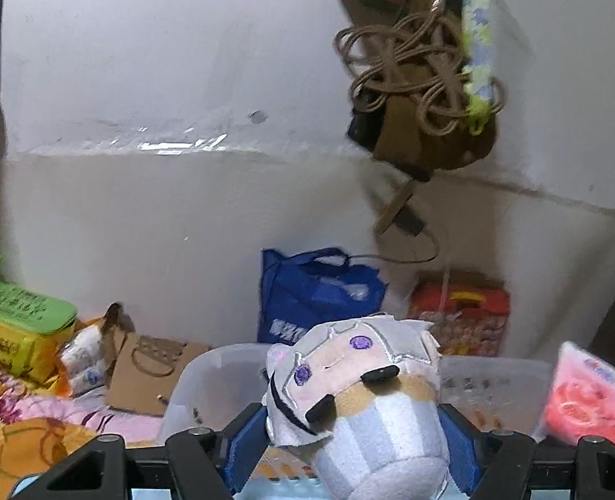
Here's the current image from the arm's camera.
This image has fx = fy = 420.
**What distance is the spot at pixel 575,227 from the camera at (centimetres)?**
98.9

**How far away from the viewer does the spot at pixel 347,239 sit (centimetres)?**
93.2

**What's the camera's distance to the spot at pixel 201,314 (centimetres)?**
93.3

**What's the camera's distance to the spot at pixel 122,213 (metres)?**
0.852

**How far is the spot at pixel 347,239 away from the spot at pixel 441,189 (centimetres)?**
24.9

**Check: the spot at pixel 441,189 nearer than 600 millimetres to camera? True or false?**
False.

